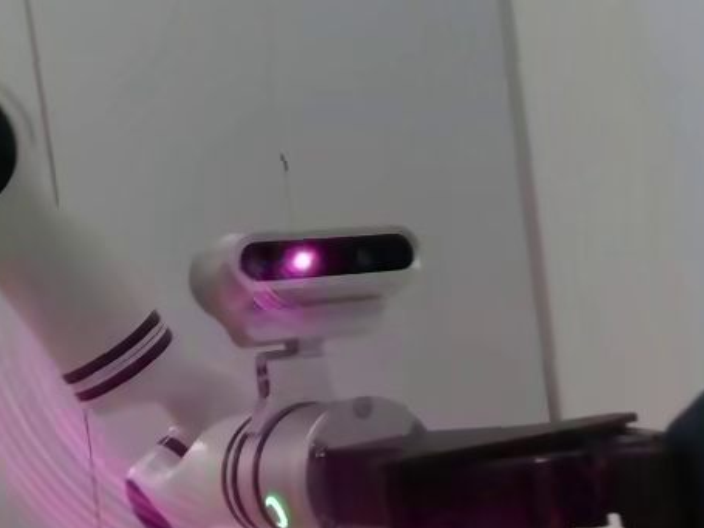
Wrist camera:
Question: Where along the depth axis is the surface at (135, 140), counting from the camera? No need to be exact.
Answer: It's roughly 144 centimetres from the lens.

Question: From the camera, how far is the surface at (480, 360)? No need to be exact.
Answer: I'd estimate 146 centimetres.

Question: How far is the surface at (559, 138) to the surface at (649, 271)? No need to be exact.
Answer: Somewhere around 29 centimetres.

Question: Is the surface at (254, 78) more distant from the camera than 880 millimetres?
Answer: yes

